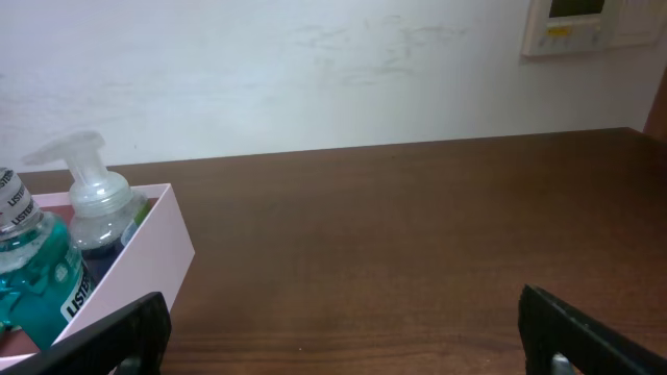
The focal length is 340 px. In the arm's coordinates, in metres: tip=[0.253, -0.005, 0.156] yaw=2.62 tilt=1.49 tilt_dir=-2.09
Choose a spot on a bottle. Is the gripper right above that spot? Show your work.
Bottle: at (47, 286)
Spot straight below the gripper: below the image
Offset right in the image ≈ -0.182 m
Offset up in the image ≈ 0.084 m
Image right, in the arm's axes = (cos(yaw), sin(yaw)) = (cos(2.62), sin(2.62)) = (-0.867, 0.498)
Image up, in the arm's axes = (-sin(yaw), cos(yaw)) = (-0.498, -0.867)
Move = offset right * image right + offset up * image up = -0.182 * (-0.867, 0.498) + 0.084 * (-0.498, -0.867) = (0.116, -0.163) m
New position = tip + move = (0.253, -0.005) + (0.116, -0.163) = (0.369, -0.168) m
Distance to move = sqrt(0.116^2 + (-0.163)^2) = 0.200 m
Lined up (within 0.02 m)? 0.200 >= 0.02, so no
